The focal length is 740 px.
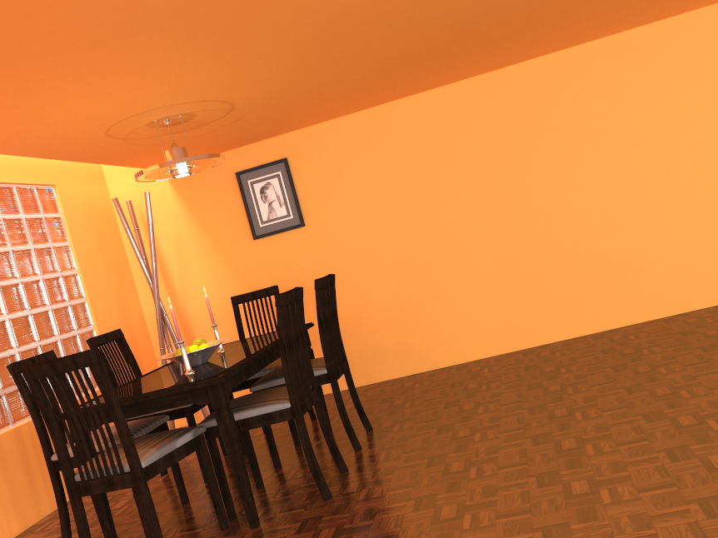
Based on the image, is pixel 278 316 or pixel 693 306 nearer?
pixel 278 316

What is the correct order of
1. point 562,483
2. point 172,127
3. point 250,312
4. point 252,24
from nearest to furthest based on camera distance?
1. point 562,483
2. point 252,24
3. point 172,127
4. point 250,312

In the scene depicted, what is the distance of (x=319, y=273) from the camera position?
4829 millimetres

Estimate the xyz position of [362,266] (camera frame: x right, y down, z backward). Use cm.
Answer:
(2, -2, -477)

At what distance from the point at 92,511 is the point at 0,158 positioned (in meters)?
1.95

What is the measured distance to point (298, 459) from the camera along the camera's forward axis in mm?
3471

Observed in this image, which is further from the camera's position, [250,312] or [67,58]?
[250,312]

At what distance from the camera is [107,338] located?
3716 mm

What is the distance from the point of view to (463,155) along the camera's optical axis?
4581 millimetres

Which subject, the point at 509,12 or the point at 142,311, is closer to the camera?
the point at 509,12

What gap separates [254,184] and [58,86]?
2.24 m

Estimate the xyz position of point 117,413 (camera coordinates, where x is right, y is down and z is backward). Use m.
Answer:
(-0.78, 0.47, -2.40)

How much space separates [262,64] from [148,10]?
2.98 ft

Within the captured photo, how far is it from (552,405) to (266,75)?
1910 mm

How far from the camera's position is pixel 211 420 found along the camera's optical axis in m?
2.83

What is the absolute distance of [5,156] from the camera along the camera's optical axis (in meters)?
4.11

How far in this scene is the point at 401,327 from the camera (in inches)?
187

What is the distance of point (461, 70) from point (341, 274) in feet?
4.85

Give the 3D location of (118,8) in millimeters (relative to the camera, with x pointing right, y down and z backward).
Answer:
(-673, -730, -2101)

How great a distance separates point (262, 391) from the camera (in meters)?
3.08

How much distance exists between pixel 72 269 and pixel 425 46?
8.15 feet

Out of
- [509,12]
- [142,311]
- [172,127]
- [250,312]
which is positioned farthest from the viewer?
[142,311]

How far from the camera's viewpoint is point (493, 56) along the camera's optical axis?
407 centimetres
